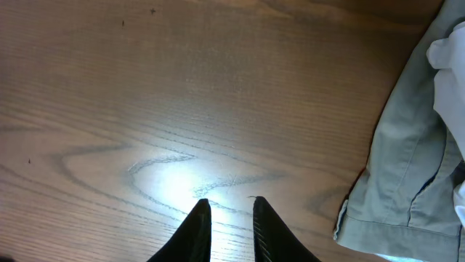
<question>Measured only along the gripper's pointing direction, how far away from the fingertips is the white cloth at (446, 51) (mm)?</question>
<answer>185 mm.</answer>
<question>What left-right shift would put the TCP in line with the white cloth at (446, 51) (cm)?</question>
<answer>Probably 22.4 cm right.</answer>
